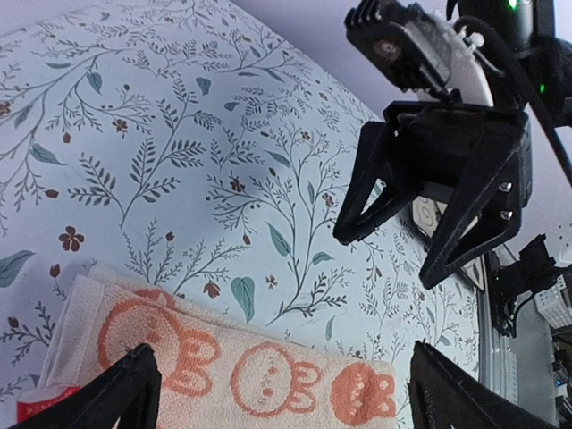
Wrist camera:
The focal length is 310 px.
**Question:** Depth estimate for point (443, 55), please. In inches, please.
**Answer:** 4.5 in.

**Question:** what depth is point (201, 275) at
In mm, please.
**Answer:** 201 mm, roughly.

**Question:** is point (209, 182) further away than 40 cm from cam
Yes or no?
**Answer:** No

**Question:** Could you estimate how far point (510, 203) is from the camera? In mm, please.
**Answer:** 129 mm, roughly.

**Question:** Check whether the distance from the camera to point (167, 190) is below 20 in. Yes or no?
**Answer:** Yes

